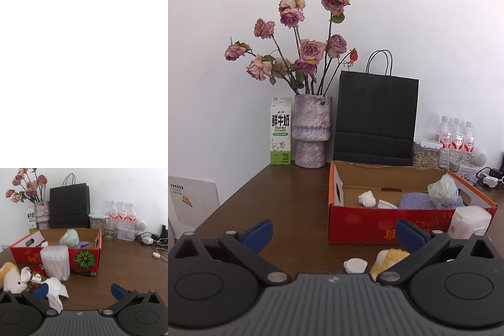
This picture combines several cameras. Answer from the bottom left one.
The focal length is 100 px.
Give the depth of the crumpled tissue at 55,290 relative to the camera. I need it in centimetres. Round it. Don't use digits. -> eighteen centimetres
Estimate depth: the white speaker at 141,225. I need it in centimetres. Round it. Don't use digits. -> fifty-three centimetres
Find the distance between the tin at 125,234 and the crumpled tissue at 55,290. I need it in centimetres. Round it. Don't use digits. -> forty-nine centimetres
